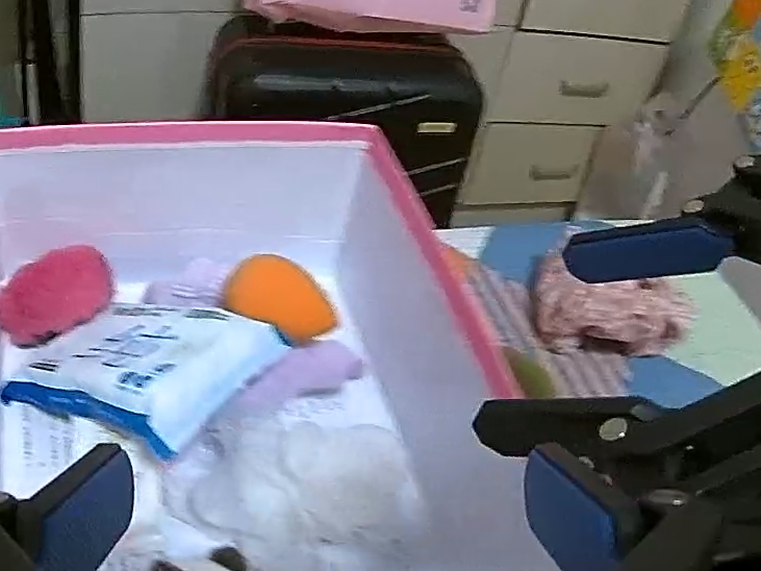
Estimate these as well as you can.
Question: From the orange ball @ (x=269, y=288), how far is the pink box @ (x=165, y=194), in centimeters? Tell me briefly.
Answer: 9.0cm or so.

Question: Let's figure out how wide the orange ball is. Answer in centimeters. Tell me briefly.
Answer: About 2.9cm across.

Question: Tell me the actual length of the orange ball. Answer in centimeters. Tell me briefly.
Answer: Looks like 5.3cm.

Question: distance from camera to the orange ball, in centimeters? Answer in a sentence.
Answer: Its depth is about 34.8cm.

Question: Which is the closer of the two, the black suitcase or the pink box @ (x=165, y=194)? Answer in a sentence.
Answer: The pink box is in front.

